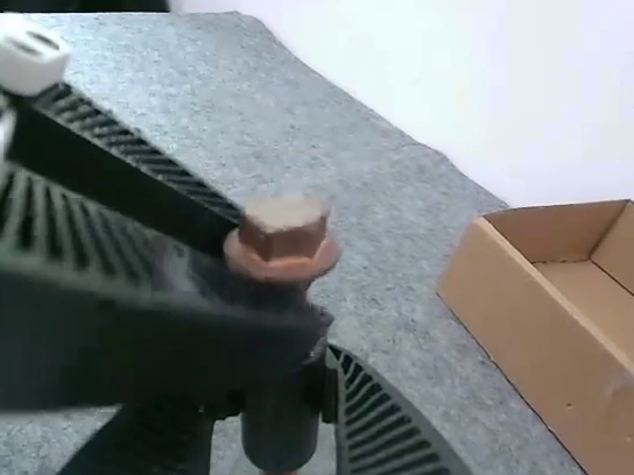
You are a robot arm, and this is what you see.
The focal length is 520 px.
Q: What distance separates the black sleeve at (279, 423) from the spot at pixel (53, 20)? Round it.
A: about 61 cm
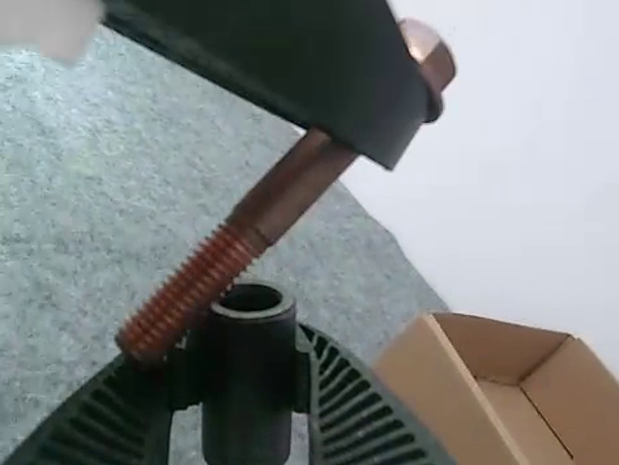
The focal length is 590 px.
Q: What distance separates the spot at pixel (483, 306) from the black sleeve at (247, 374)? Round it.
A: about 44 cm
